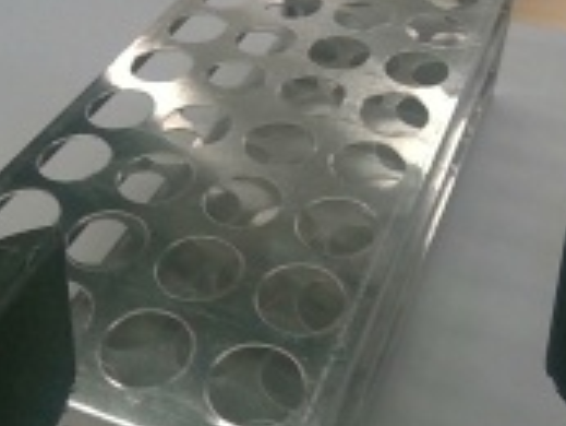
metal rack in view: yes
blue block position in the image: not in the image
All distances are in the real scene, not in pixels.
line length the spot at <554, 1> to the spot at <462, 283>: 9.9 inches
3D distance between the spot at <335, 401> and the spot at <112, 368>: 1.8 inches
